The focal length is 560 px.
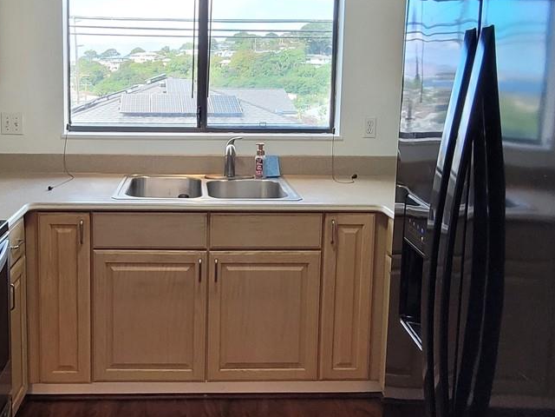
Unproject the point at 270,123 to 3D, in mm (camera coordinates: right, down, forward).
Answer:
(-57, -484, 3076)

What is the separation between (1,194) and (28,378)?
796 mm

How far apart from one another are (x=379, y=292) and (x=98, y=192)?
1.32 metres

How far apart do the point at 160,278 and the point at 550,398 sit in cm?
177

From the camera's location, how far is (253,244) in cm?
247

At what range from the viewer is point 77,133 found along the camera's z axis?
2847 millimetres

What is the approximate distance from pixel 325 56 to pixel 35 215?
173 cm

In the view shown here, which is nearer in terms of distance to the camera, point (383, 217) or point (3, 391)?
point (3, 391)

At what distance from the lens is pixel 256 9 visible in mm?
2901

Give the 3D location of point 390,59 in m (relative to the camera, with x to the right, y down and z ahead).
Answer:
(0.59, -0.82, 3.04)

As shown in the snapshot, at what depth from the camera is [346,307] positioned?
2.62 meters

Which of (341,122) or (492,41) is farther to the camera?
(341,122)

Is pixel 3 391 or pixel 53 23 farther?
pixel 53 23

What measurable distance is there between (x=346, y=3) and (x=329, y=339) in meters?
1.68

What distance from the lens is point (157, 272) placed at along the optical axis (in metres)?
2.43

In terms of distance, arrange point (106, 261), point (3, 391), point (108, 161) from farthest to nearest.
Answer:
point (108, 161)
point (106, 261)
point (3, 391)

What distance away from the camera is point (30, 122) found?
2.77 m

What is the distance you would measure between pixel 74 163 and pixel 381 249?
160cm

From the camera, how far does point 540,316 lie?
93cm

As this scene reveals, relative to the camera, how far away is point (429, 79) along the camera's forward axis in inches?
49.3

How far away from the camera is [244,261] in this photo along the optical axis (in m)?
2.48

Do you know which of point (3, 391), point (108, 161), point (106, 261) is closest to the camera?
point (3, 391)

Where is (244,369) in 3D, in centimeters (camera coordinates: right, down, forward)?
(-18, 69, 262)
